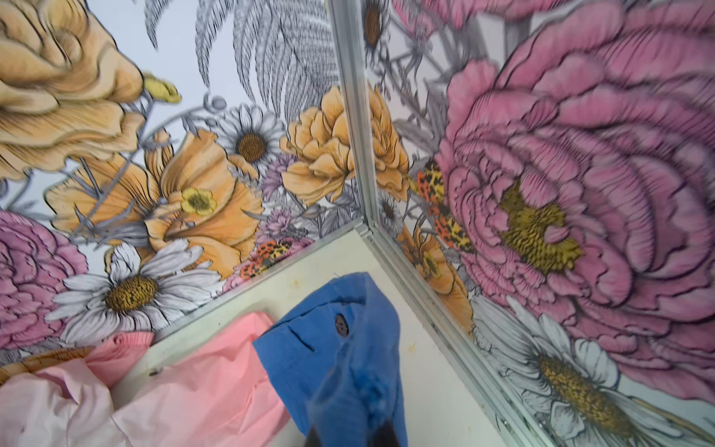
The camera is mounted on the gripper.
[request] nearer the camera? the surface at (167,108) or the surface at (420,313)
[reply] Measured from the camera, the closer of the surface at (167,108) and the surface at (420,313) is the surface at (167,108).
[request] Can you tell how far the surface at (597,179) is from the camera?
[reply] The camera depth at the surface at (597,179) is 199 millimetres.
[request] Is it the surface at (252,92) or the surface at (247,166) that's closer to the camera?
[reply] Between the surface at (252,92) and the surface at (247,166), the lens is nearest to the surface at (252,92).
